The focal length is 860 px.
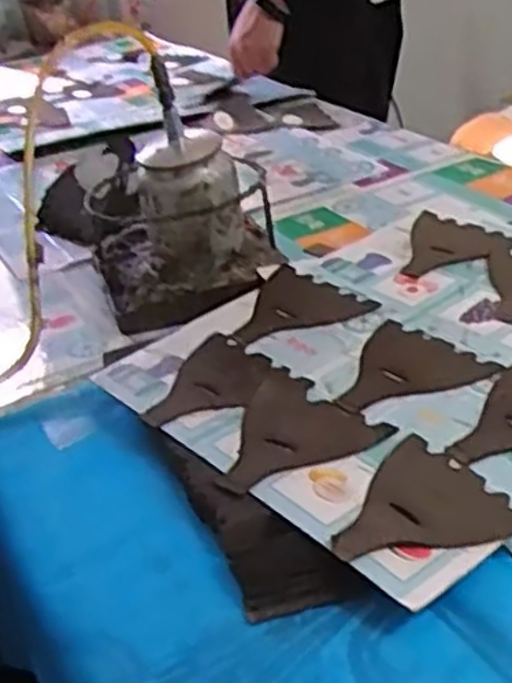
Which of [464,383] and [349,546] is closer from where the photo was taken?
[349,546]

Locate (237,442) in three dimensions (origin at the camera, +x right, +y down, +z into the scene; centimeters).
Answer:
(-1.4, 7.7, 64.5)

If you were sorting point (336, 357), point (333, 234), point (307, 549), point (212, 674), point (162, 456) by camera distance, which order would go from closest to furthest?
point (212, 674) → point (307, 549) → point (162, 456) → point (336, 357) → point (333, 234)

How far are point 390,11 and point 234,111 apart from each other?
0.367 m

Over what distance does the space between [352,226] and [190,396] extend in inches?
16.31

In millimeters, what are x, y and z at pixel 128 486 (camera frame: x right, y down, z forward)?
(-97, 110, 645)

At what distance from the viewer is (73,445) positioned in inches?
27.90

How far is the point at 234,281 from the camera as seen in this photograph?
867 millimetres

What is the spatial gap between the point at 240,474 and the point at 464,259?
0.377m

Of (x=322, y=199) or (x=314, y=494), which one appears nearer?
(x=314, y=494)

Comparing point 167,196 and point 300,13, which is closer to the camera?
point 167,196

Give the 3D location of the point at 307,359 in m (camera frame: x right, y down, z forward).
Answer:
(0.044, 0.016, 0.736)

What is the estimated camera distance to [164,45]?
1.847 meters

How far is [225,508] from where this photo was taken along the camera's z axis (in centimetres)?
58.8

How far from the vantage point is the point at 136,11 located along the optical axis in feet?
7.328

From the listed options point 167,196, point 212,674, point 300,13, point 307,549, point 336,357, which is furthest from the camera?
point 300,13

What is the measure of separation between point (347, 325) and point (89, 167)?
453mm

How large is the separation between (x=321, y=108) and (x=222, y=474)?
0.926 m

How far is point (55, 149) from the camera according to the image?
129.5 cm

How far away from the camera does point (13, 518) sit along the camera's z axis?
65.9 centimetres

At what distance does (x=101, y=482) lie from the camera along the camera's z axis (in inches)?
25.87

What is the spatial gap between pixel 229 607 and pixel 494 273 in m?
0.449

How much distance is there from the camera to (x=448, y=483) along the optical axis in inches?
23.14
